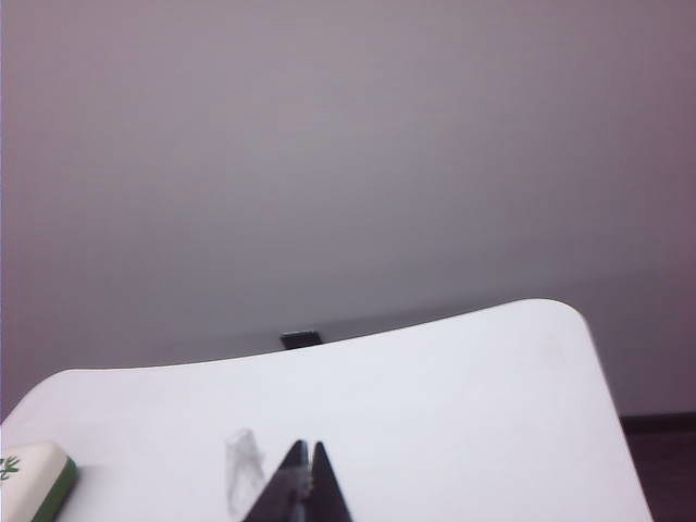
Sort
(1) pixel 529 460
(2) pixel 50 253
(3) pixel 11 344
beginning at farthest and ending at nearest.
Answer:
(3) pixel 11 344, (2) pixel 50 253, (1) pixel 529 460

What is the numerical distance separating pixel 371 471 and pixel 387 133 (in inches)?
20.12

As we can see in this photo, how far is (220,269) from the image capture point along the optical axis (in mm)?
977

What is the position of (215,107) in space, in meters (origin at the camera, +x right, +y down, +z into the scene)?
(-0.217, -0.238, 0.777)

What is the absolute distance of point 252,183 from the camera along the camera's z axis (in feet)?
2.792

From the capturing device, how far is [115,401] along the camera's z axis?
0.623 meters

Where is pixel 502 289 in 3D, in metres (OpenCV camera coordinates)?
(0.277, 0.057, 0.923)

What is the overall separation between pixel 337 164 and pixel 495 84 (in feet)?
0.879

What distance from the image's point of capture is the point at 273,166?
82.8 cm

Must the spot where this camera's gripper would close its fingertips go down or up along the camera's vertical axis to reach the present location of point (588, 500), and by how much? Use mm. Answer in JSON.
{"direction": "down", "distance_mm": 135}

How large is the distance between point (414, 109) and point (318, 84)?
5.86 inches

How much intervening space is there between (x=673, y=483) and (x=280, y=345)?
2.895ft

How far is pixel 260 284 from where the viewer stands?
99.1 cm

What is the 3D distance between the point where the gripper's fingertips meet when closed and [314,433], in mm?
410

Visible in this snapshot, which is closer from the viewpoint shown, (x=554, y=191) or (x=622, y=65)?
(x=622, y=65)

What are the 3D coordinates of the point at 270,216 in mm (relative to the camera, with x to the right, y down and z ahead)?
(-151, -77, 889)

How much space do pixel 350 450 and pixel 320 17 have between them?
0.557m

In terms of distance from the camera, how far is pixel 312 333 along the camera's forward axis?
1.049 m

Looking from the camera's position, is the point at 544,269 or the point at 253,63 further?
the point at 544,269

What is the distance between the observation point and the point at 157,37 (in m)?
0.719

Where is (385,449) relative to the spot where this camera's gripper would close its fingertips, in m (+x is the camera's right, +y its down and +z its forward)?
(0.037, 0.133, 0.347)

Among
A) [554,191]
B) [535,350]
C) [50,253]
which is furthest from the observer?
[50,253]

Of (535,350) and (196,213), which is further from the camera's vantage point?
(196,213)

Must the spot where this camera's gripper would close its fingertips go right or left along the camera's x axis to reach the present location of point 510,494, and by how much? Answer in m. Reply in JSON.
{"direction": "right", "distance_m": 0.127}

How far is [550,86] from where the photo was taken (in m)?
0.701

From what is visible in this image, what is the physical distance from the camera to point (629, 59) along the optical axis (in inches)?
26.26

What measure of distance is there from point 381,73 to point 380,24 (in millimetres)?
65
